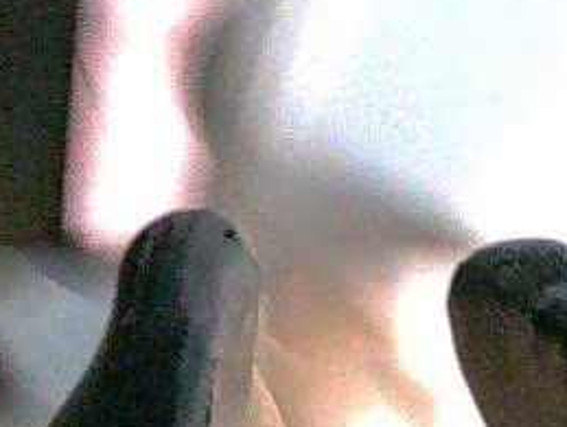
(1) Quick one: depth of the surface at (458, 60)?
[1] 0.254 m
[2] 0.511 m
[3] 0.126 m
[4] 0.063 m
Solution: 1
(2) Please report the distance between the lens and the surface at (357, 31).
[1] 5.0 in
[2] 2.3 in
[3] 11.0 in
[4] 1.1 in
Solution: 3
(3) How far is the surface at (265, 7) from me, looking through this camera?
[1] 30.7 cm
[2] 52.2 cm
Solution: 1
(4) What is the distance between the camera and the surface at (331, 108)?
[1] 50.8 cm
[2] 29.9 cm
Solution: 2
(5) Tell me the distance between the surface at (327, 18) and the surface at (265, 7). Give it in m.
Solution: 0.028 m
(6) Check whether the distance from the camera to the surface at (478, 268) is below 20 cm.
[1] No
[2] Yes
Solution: 2
